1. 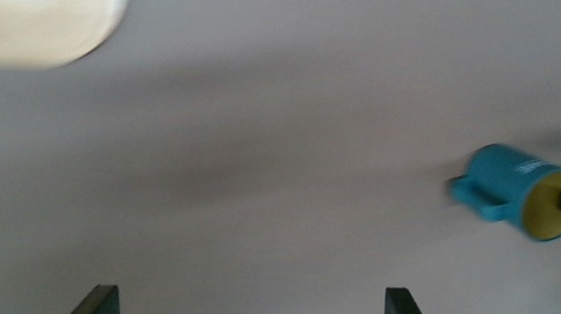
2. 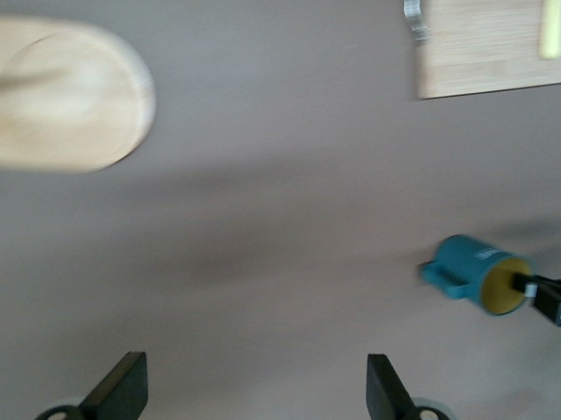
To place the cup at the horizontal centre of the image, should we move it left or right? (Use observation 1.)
Left
